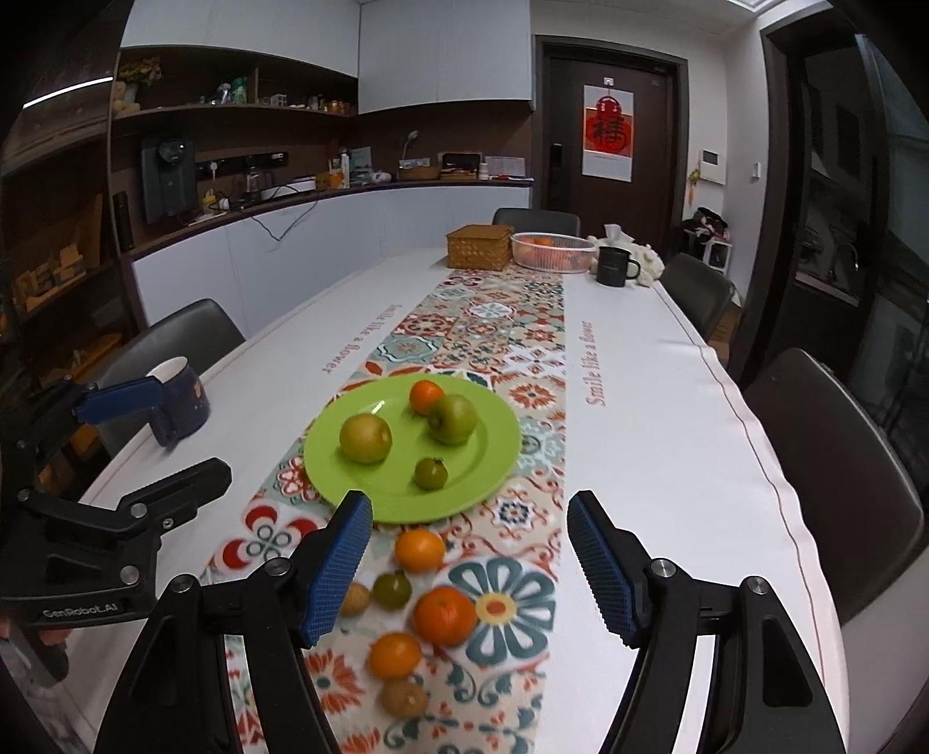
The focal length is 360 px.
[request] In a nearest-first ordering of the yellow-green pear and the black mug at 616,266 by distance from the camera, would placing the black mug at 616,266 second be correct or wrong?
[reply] correct
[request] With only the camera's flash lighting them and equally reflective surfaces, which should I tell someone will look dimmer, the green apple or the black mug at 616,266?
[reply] the black mug
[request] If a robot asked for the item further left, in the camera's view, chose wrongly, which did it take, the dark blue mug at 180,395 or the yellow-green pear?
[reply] the yellow-green pear
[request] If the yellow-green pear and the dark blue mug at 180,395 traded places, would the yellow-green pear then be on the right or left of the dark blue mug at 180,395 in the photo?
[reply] left
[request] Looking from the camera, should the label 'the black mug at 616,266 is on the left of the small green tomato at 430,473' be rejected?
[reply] yes
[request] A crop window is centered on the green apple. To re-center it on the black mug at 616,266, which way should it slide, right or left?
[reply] right
